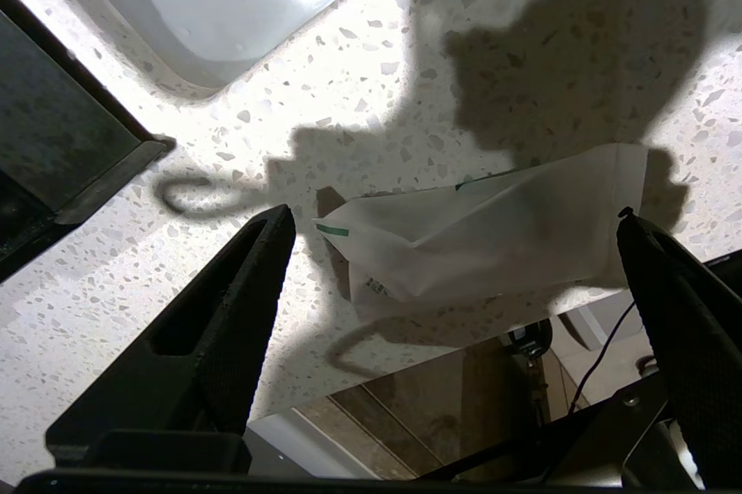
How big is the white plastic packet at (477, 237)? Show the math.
Physical span ≈ 9.3 cm
Edge pixels: (349, 265), (640, 202)
Span in pixels = √((640 - 349)² + (265 - 202)²) = 298 px
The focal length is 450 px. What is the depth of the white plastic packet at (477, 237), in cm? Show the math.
Depth = focal length · physical span / span in pixels = 450 · 9.3 / 298 = 14.0 cm
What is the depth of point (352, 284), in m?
0.156
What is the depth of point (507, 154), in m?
0.136
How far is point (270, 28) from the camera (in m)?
0.131
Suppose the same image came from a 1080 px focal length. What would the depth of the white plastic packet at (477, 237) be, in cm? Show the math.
Depth = focal length · physical span / span in pixels = 1080 · 9.3 / 298 = 33.7 cm
